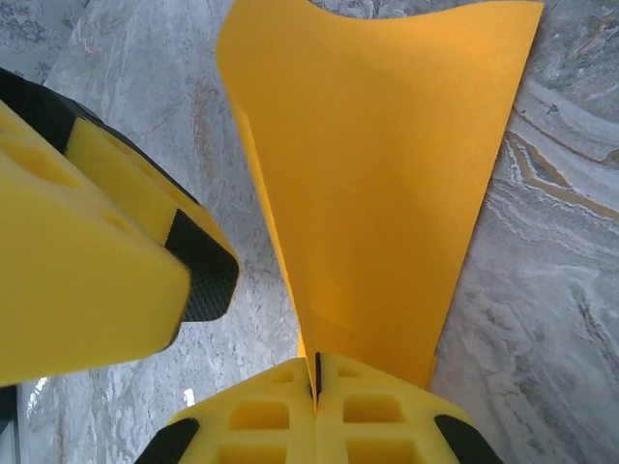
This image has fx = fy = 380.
- What is the direct line distance between point (x=1, y=138) and point (x=463, y=145)? Use cm. Round it.
- ~10 centimetres
- Point (x=463, y=145) — depth? Use cm. Round it.
- Roughly 10 centimetres.
- Between point (x=564, y=218) and point (x=384, y=58), what's the distance? Use cm. Round it.
- Just about 7 centimetres.
- Tell me the distance from the camera to point (x=384, y=58). Use cm. Round it.
- It's about 13 centimetres away.
- What's the depth to point (x=561, y=266)? Use cm. Round it.
- About 9 centimetres from the camera.
- Is point (x=590, y=405) more in the foreground than point (x=1, y=138)? True or false?
- False.
- Distance from point (x=561, y=266) to point (x=590, y=405)? Use cm. Round it.
- I get 3 centimetres.
- is point (x=564, y=218) closer than 20 centimetres to the camera
True or false?
- True.
